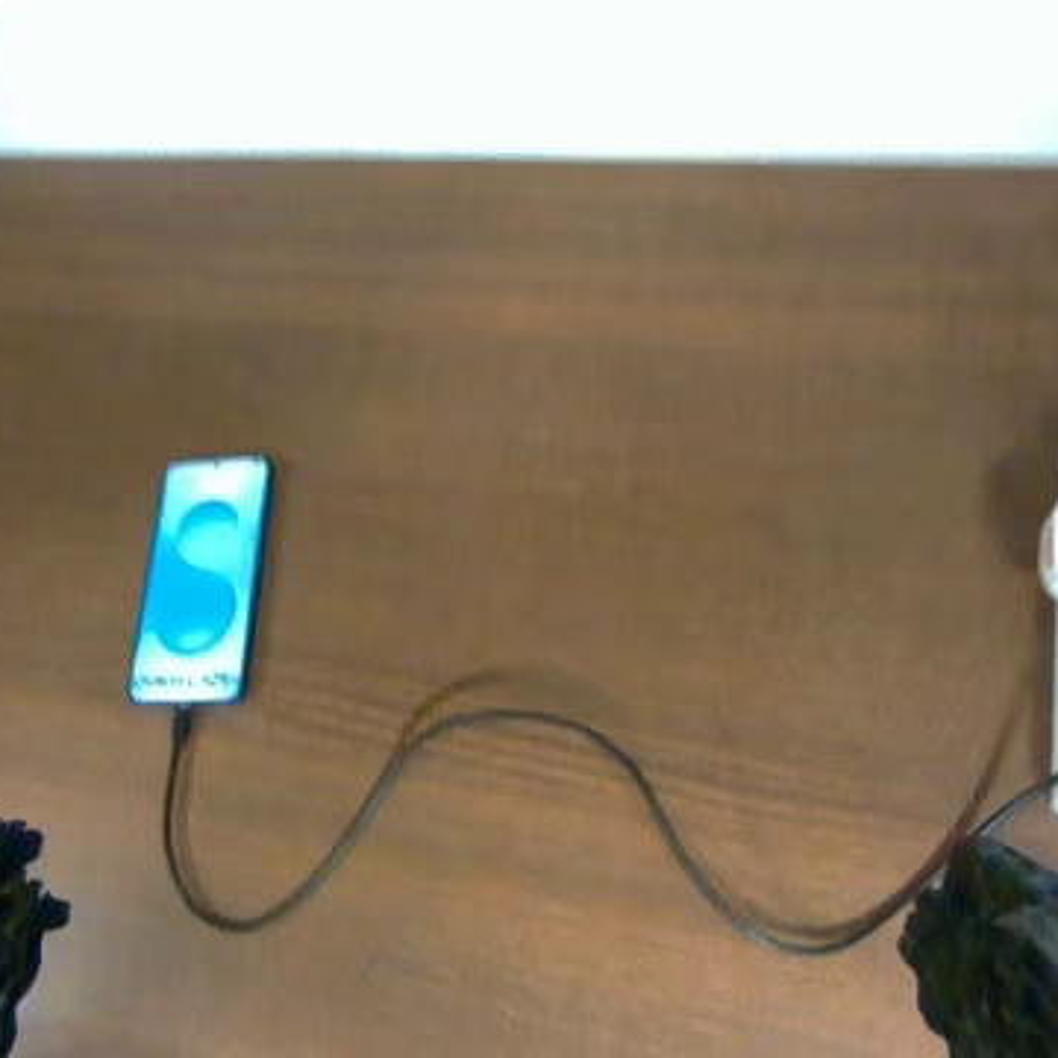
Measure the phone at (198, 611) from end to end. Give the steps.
Real span ≈ 15.9 cm
Edges: (185, 704), (220, 460)
Apparent span = √((220 - 185)² + (704 - 460)²) = 246 px
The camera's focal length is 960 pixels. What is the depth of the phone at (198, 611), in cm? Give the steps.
Distance = focal length · real span / apparent span = 960 · 15.9 / 246 = 62.0 cm
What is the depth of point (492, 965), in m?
0.481
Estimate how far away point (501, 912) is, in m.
0.490
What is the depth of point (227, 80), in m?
0.674
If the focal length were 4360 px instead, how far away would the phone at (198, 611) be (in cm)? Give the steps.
Distance = focal length · real span / apparent span = 4360 · 15.9 / 246 = 281.8 cm
